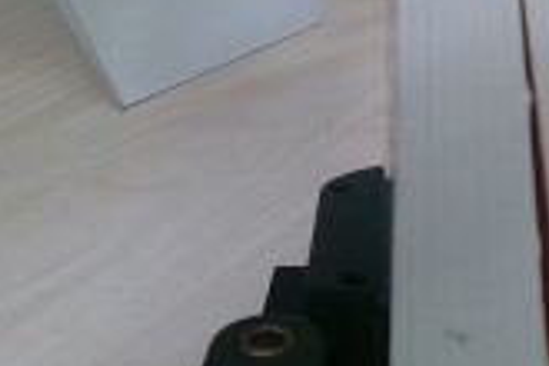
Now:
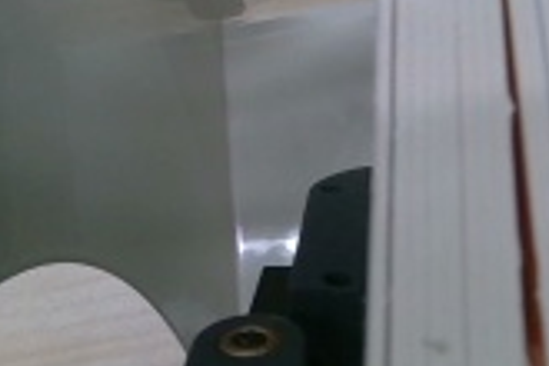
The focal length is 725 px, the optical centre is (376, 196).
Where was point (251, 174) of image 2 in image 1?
out of view
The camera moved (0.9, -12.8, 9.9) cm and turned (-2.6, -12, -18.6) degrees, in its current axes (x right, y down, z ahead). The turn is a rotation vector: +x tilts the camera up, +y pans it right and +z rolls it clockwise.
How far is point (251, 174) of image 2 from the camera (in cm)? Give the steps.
Same point in image 1: out of view, so can't triangulate
Depth ≈ 19.8 cm
